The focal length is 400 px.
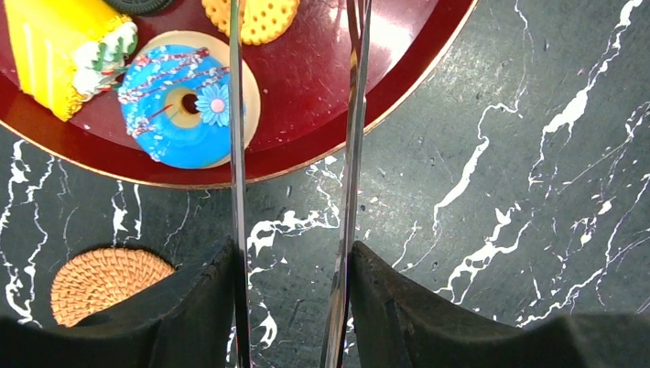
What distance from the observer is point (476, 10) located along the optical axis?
0.696 ft

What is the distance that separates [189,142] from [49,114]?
0.092 m

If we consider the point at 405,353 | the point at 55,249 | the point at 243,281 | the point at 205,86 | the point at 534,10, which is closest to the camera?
the point at 405,353

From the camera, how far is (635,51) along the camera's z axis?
0.731ft

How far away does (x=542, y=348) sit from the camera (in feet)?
0.127

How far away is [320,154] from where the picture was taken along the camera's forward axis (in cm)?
20.6

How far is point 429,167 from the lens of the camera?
0.240 m

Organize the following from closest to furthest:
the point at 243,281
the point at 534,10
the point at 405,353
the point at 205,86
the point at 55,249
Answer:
the point at 405,353 → the point at 243,281 → the point at 205,86 → the point at 534,10 → the point at 55,249

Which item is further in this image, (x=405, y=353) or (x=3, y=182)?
(x=3, y=182)

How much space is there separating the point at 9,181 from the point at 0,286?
0.269 ft

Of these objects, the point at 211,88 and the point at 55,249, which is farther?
the point at 55,249

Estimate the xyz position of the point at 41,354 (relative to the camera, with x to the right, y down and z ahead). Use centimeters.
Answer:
(-3.0, 1.8, 3.8)

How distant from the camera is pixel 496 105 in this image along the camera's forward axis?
22.9 cm

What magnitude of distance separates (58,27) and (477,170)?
8.91 inches

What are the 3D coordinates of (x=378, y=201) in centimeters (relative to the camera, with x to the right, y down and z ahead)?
(3.2, 1.1, 24.6)

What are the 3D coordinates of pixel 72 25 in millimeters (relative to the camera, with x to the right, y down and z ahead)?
(-109, -69, 166)

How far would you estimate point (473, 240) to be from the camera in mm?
257

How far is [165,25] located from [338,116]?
0.102 m

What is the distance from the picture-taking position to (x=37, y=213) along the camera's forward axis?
0.239 m

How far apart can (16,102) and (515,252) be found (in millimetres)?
308

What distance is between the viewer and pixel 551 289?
27.2cm

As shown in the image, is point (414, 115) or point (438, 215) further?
point (438, 215)

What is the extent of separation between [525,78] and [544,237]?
102 millimetres
